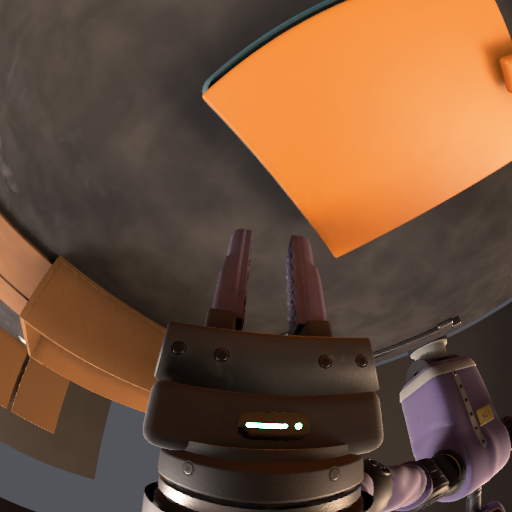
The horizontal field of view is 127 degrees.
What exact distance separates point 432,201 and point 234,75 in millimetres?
120

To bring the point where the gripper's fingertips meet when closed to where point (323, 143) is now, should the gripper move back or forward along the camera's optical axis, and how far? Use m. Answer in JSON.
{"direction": "back", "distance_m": 0.040}

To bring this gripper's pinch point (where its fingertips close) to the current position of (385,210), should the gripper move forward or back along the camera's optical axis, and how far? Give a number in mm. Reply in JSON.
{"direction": "back", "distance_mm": 21}

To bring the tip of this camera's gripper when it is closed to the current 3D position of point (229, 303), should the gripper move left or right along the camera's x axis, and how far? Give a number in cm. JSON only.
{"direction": "left", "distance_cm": 1.8}

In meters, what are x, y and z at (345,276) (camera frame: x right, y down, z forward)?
(0.087, 0.020, 0.212)

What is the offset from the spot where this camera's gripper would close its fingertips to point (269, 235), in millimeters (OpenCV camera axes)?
(3, -9, 54)

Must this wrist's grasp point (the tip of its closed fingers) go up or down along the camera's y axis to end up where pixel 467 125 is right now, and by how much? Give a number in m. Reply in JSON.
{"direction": "up", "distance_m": 0.059}

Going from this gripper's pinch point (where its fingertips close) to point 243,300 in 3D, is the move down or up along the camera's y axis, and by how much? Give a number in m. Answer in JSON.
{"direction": "down", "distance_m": 0.025}

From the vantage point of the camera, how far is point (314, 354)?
0.213 feet

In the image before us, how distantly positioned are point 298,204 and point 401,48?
0.303ft

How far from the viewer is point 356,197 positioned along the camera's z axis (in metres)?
0.11

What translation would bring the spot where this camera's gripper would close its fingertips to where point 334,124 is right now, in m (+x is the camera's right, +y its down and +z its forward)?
(0.025, -0.049, -0.047)

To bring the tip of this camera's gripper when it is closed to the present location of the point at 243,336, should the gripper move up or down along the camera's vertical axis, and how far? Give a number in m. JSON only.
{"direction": "down", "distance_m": 0.032}

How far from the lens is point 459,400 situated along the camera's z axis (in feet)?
0.89

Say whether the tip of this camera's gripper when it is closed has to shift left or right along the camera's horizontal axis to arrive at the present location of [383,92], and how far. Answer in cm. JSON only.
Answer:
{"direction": "right", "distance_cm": 4.6}

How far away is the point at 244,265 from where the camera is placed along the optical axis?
10.4 cm

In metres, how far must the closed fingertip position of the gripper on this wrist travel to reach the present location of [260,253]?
0.07

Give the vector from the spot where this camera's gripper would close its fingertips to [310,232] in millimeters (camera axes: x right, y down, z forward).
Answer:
(35, -12, 49)

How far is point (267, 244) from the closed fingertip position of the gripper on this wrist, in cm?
6.0

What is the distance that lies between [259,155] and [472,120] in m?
0.12
